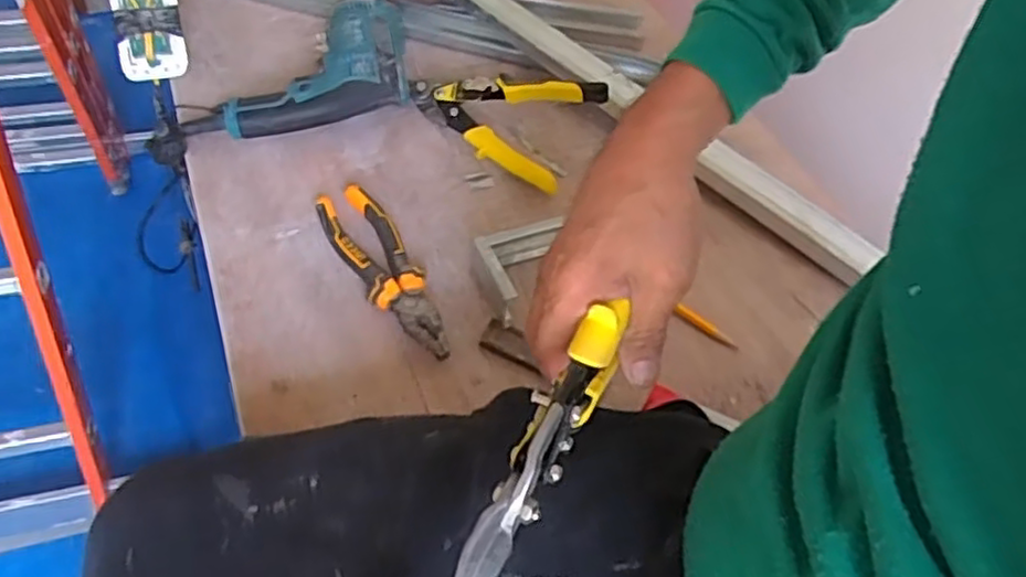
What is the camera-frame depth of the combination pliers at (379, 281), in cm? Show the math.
Opposite edges: (328, 196), (440, 360)
True span across the line of sight ≈ 17.1 cm
Span in the image = sqrt((440 - 328)^2 + (360 - 196)^2) = 199 px
Focal length ≈ 750 px
Distance from the camera = focal length * true span / span in the image = 750 * 17.1 / 199 = 64.4 cm
